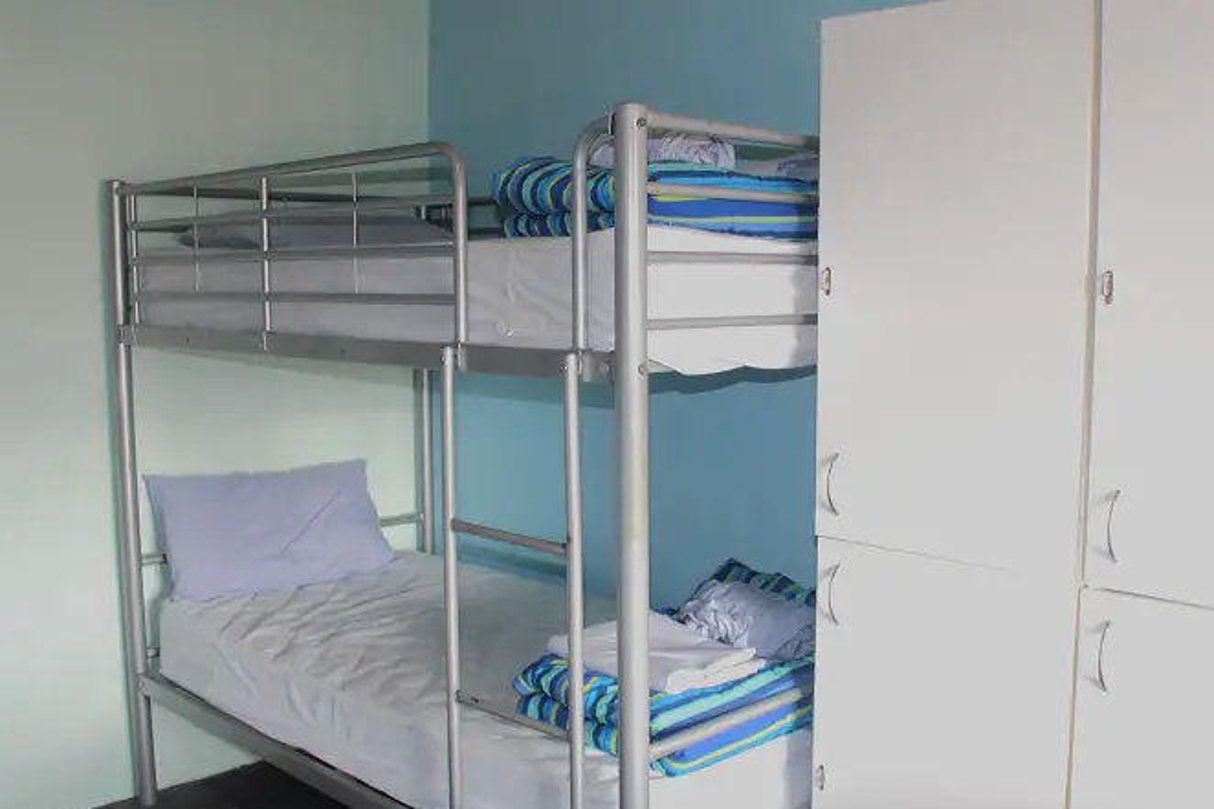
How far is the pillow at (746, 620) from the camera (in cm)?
275.4
